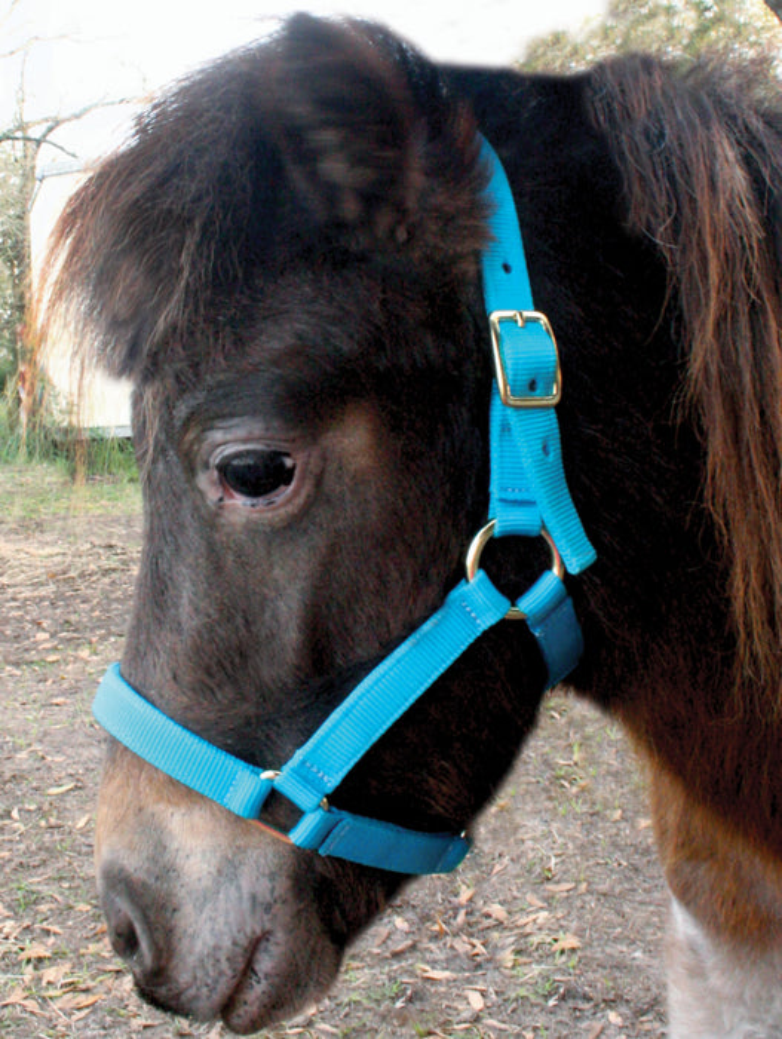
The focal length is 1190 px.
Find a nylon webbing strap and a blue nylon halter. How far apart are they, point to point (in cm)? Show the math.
Nylon webbing strap: at (527, 382), depth ≈ 45.4 cm
Blue nylon halter: at (442, 634), depth ≈ 46.5 cm
Difference in the image plane ≈ 10.3 cm
Depth difference = 46.5 - 45.4 = 1.1 cm
Straight-line distance = sqrt(difference in the image plane^2 + depth difference^2) = sqrt(10.3^2 + 1.1^2) = 10.4 cm
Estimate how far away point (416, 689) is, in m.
0.465
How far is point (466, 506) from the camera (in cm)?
46.9
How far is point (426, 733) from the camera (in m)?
0.481
